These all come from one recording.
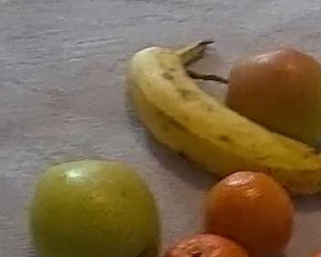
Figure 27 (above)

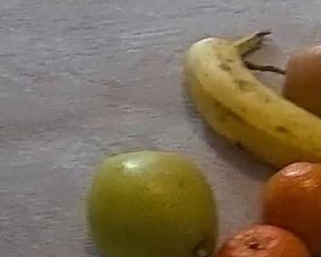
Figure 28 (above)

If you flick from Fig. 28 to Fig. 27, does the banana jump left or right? Left.
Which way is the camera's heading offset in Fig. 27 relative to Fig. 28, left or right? Right.
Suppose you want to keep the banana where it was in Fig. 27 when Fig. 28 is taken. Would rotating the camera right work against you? No.
